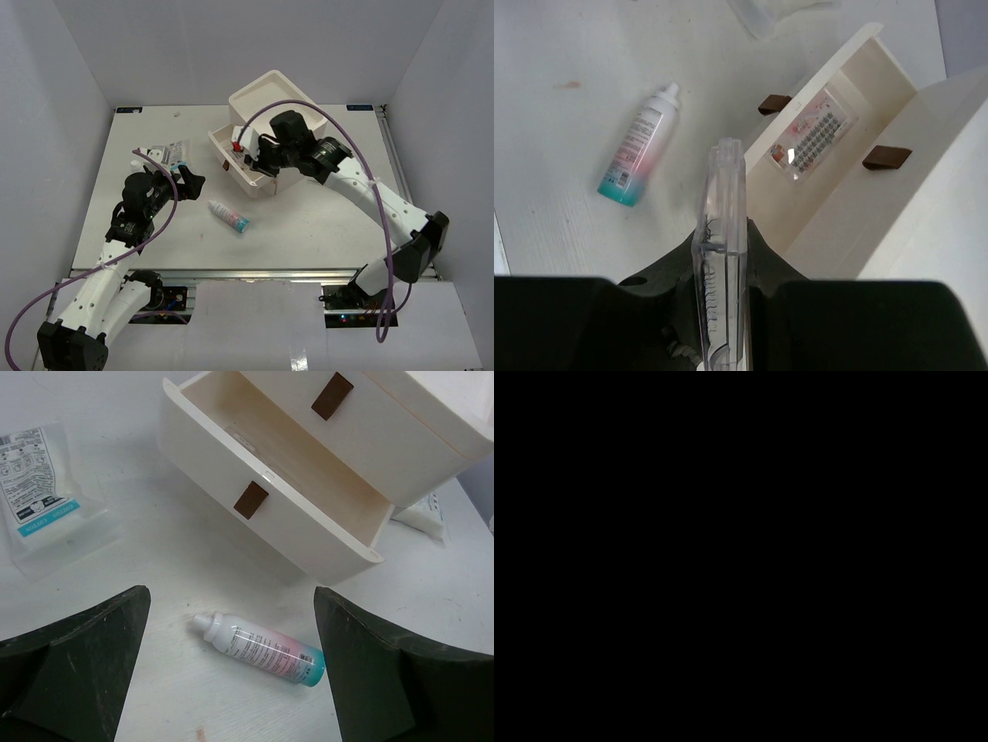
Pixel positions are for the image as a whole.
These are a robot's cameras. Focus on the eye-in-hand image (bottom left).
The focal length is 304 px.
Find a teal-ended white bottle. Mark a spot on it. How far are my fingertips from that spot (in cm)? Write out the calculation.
Where the fingertips would meet: pixel (230, 593), depth ≈ 14.9 cm
Teal-ended white bottle: pixel (258, 647), depth ≈ 32.4 cm
Forward = object depth − fingertip depth = 32.4 − 14.9 = 17.5 cm
Right of the fingertips ≈ 2.4 cm
Down from the fingertips ≈ 7.8 cm
Distance = √(forward² + right² + down²) = √(17.5² + 2.4² + 7.8²) = 19.3 cm
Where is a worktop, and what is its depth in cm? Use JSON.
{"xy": [140, 556], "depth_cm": 36.1}
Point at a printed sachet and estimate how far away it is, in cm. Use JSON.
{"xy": [39, 487], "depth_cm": 30.4}
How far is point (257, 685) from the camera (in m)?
0.349
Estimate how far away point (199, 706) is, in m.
0.320
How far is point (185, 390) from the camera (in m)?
0.289
